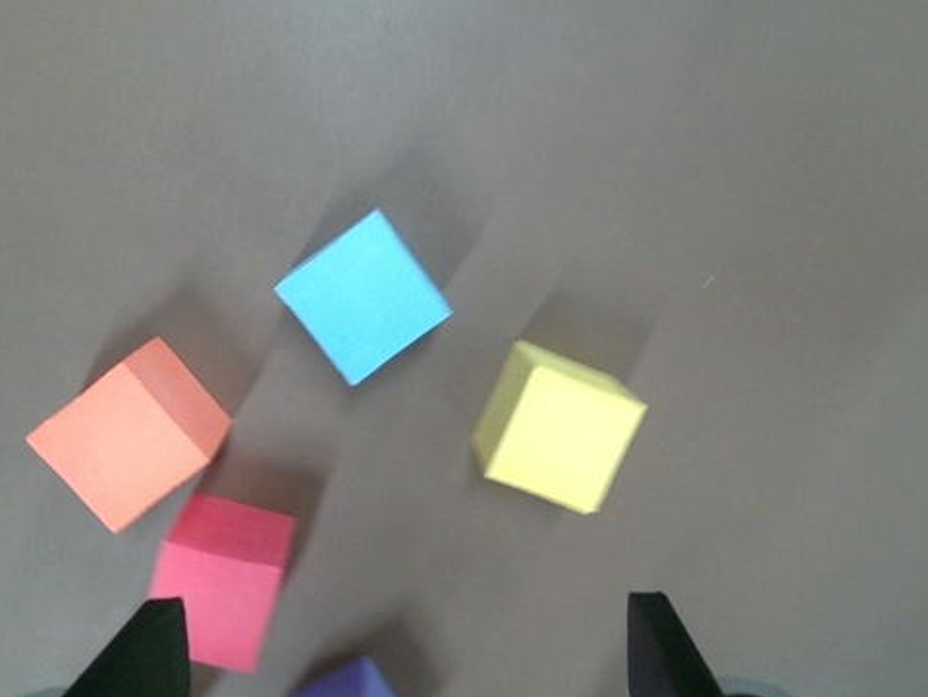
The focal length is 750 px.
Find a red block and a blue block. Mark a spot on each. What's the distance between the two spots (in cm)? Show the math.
Red block: pixel (224, 555), depth ≈ 36.5 cm
Blue block: pixel (365, 300), depth ≈ 34.3 cm
Offset in the image plane ≈ 14.3 cm
Depth offset = 36.5 − 34.3 = 2.2 cm
Distance = √(offset in the image plane² + depth offset²) = √(14.3² + 2.2²) = 14.5 cm
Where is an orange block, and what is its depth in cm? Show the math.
Location: (147, 425)
Edges: (72, 486), (199, 385)
Apparent span = √((199 − 72)² + (486 − 385)²) = 162 px
Real span ≈ 7.7 cm
Depth = focal length × real span ÷ apparent span = 750 × 7.7 ÷ 162 = 35.6 cm
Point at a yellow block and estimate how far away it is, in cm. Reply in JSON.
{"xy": [558, 425], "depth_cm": 36.8}
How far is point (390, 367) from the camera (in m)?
0.42
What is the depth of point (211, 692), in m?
0.44
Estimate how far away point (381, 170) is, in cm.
39.4
